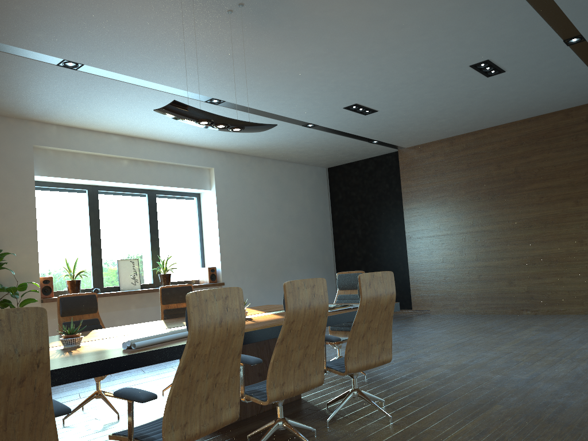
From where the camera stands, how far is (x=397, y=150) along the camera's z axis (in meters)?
11.6

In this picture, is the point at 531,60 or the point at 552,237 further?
the point at 552,237

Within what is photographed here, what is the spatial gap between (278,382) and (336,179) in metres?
10.0

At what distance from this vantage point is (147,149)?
9068 millimetres

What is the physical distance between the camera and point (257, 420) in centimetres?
410

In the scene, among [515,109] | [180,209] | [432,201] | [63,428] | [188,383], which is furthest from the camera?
[432,201]

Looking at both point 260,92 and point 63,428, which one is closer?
point 63,428

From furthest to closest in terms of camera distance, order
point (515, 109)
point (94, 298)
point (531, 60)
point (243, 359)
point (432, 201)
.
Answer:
point (432, 201) → point (515, 109) → point (531, 60) → point (94, 298) → point (243, 359)

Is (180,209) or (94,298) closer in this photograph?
(94,298)

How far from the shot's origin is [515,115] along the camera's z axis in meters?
9.36

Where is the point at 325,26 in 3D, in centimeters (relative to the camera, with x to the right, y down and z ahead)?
(34, -229, 535)

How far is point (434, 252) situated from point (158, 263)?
18.8ft

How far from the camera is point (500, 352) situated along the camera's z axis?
20.2 feet

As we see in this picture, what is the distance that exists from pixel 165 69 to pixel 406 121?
4725 millimetres

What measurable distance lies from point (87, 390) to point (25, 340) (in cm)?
428

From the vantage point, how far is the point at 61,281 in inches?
324

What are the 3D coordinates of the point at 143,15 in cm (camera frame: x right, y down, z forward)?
(-143, -218, 484)

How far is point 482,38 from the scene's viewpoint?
5.96 meters

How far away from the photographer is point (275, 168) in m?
11.5

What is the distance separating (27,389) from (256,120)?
702cm

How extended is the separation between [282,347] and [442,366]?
312cm

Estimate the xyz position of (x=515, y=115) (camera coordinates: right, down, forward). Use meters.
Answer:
(4.09, -2.37, 9.37)

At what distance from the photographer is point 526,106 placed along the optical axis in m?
8.87
